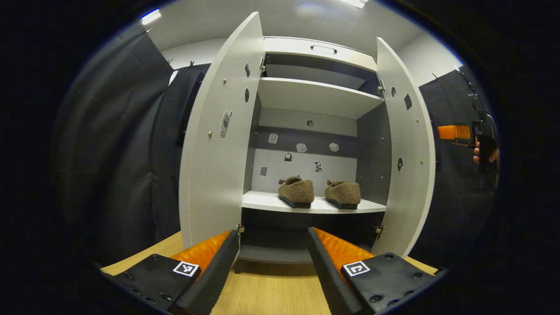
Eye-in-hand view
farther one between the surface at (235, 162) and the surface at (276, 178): The surface at (276, 178)
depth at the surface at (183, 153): 5.6 inches
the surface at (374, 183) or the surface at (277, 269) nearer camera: The surface at (277, 269)
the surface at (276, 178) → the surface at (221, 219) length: 19.1 inches
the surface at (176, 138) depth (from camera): 32.9 inches
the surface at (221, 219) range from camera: 9.7 inches
